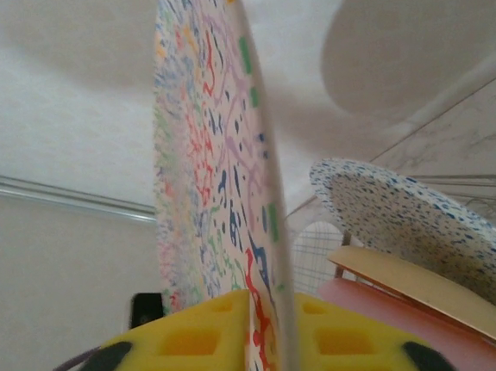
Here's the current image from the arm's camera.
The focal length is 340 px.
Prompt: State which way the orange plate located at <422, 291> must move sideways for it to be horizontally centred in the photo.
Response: Left.

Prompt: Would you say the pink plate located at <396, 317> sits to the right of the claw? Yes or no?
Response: Yes.

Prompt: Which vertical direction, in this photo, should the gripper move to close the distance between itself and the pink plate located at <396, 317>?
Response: Down.

